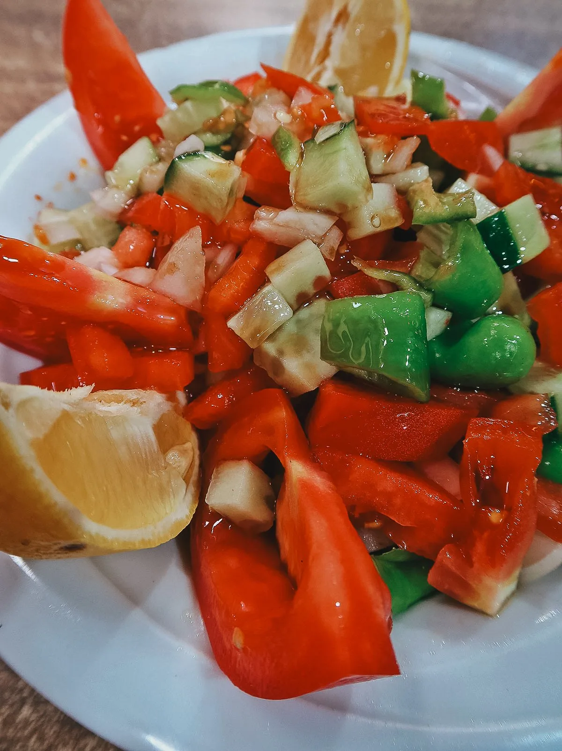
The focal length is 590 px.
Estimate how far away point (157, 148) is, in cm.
17.6
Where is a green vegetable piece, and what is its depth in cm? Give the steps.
Position in the image: (380, 341)
Edges: (326, 307), (428, 372)
Size in pixels = √((428 − 326)² + (372 − 307)²) = 121 px
Real size ≈ 2.6 cm
Distance from the camera = focal length × real size ÷ size in pixels = 590 × 2.6 ÷ 121 = 12.7 cm
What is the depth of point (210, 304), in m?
0.140
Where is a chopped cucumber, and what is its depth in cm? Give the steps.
Position in the image: (296, 352)
Edges: (286, 390), (315, 300)
Size in pixels = √((315 − 286)² + (390 − 300)²) = 95 px
Real size ≈ 2.2 cm
Distance from the camera = focal length × real size ÷ size in pixels = 590 × 2.2 ÷ 95 = 13.7 cm
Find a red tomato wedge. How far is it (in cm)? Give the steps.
Position in the image: (292, 581)
Edges: (247, 398), (315, 689)
Size in pixels = √((315 − 247)² + (689 − 398)²) = 299 px
Real size ≈ 5.8 cm
Distance from the camera = focal length × real size ÷ size in pixels = 590 × 5.8 ÷ 299 = 11.4 cm
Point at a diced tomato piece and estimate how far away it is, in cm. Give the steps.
Position in the image: (491, 515)
Edges: (474, 607), (509, 422)
Size in pixels = √((509 − 474)² + (607 − 422)²) = 188 px
Real size ≈ 4.0 cm
Distance from the camera = focal length × real size ÷ size in pixels = 590 × 4.0 ÷ 188 = 12.6 cm
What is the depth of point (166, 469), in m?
0.130
